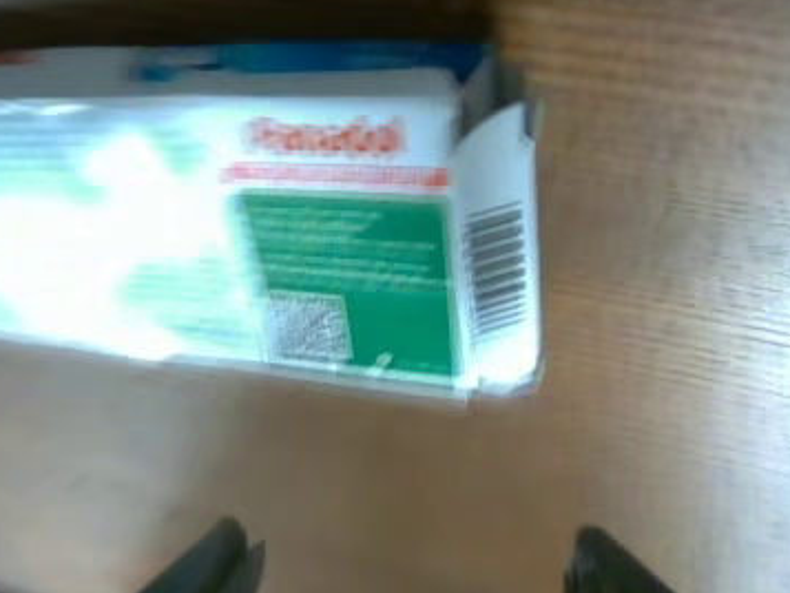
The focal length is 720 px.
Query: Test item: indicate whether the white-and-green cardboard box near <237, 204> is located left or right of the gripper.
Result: left
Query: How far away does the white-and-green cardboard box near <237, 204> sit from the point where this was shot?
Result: 3.9 in
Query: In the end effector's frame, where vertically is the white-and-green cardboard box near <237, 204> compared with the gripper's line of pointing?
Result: up 1.7 in
